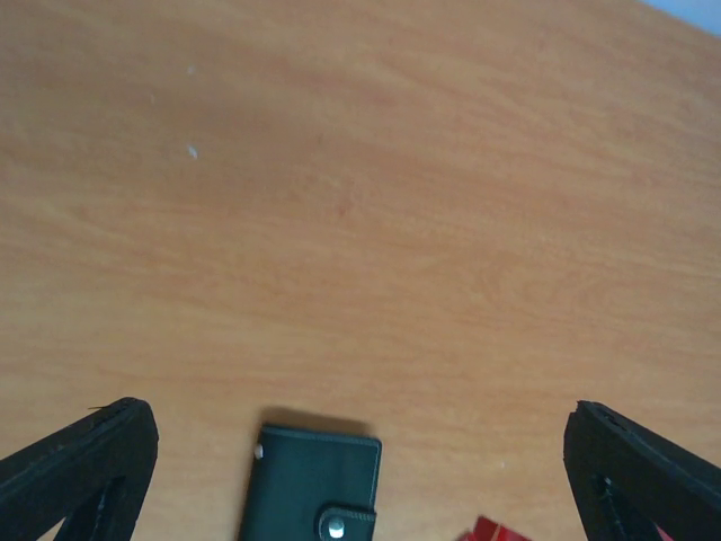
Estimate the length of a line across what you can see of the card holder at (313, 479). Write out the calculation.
Real span ≈ 7.8 cm
Opposite edges: (249, 481), (374, 498)
Apparent span = √((374 − 249)² + (498 − 481)²) = 126 px
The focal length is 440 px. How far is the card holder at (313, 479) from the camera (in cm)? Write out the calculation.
Distance = focal length × real span ÷ apparent span = 440 × 7.8 ÷ 126 = 27.2 cm
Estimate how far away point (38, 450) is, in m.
0.069
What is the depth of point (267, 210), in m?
0.306
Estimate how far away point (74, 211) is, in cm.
26.6
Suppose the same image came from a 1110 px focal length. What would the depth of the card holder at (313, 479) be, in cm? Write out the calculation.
Distance = focal length × real span ÷ apparent span = 1110 × 7.8 ÷ 126 = 68.7 cm
